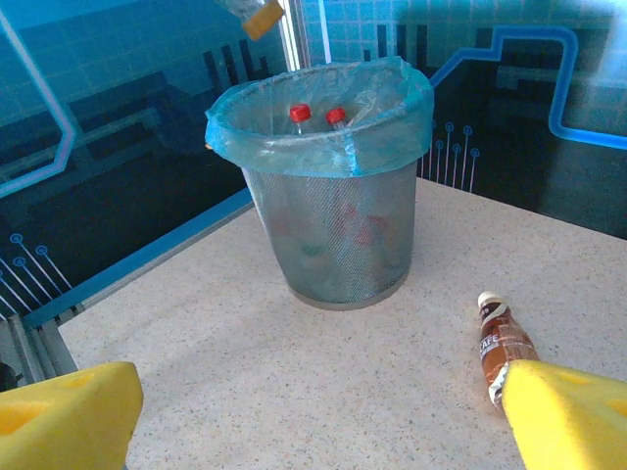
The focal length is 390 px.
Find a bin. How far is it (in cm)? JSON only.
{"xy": [334, 193], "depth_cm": 42.5}
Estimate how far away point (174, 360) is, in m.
0.543
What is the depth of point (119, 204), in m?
0.739
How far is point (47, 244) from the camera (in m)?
0.677
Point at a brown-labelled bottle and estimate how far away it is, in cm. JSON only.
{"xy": [506, 343], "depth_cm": 41.9}
